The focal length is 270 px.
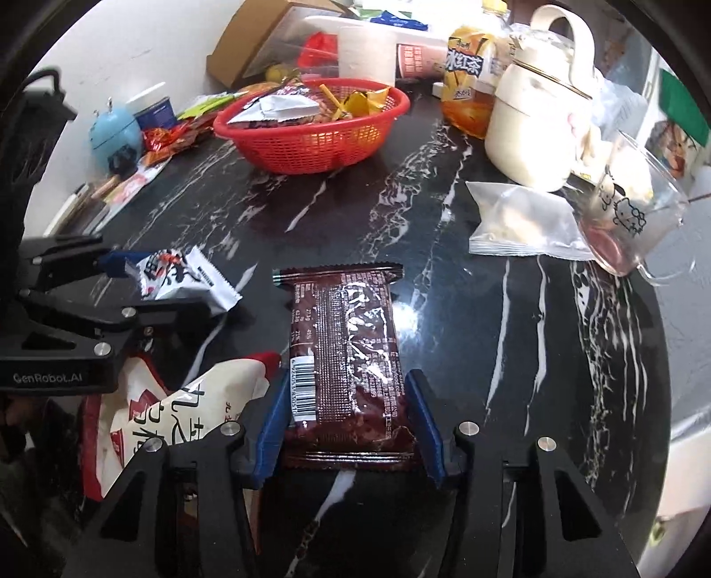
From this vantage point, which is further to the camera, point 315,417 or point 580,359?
point 580,359

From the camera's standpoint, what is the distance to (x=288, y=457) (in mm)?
96

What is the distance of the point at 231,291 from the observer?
138 millimetres

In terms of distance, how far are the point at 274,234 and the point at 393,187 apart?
3.95 inches

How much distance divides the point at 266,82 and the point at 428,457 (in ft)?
1.879

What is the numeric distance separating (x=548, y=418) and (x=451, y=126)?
33.7 centimetres

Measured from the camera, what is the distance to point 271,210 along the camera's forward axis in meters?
0.192

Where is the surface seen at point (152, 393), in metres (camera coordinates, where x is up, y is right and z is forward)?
(-0.038, -0.084, 0.090)

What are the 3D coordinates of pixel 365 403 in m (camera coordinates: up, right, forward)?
(-0.037, 0.006, 0.098)

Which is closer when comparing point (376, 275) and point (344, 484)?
point (344, 484)

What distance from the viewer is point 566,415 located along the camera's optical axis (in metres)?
0.108

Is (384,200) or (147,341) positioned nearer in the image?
(147,341)

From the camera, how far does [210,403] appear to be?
8.8cm

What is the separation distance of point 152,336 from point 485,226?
20.1 centimetres

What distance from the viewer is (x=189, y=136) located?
264mm

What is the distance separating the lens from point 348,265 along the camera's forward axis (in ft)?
0.433

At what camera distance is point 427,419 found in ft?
0.269

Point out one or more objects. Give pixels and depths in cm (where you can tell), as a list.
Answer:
- long dark brown snack packet (347,338): 11.1 cm
- cartoon glass cup (631,222)
- red mesh basket (311,142)
- cream kettle (533,129): 15.4 cm
- iced tea bottle (471,76)
- clear packet (525,222)
